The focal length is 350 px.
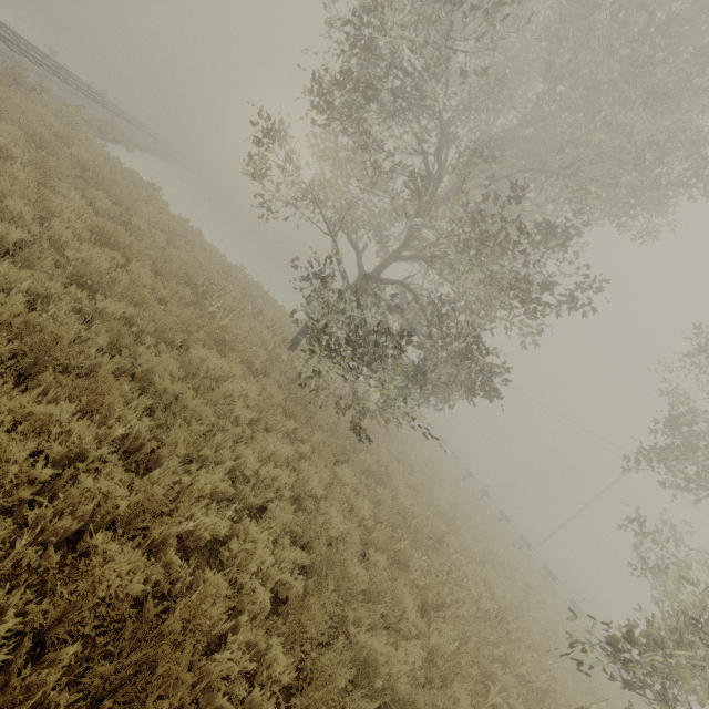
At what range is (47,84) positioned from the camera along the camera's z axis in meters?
12.5

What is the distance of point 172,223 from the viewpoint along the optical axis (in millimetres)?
13000

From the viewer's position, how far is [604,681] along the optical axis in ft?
40.2

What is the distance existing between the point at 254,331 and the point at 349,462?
5073mm

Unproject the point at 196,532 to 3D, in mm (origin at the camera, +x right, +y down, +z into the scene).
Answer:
(-1704, 1919, 3826)

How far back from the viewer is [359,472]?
9508mm

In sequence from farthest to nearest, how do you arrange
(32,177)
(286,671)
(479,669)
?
(32,177) > (479,669) > (286,671)

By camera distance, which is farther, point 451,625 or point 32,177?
point 32,177

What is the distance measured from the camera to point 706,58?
9.11m

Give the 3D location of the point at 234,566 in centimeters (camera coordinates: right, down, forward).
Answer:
(-131, 231, 386)

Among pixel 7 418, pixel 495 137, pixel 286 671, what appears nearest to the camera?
pixel 7 418

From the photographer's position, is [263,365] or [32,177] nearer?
[32,177]

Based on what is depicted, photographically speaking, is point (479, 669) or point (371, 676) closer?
point (371, 676)

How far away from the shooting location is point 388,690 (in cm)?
408

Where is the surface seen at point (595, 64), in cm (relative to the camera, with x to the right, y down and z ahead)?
(608, -731, 895)

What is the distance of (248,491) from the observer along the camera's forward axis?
5.08 m

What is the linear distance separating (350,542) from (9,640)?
4498 millimetres

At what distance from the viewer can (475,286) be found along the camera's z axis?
8.02 metres

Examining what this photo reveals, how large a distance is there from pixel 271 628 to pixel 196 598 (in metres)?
1.20

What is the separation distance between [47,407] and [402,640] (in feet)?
17.5

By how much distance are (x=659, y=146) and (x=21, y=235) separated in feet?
43.3

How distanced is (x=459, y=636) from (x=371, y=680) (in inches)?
138
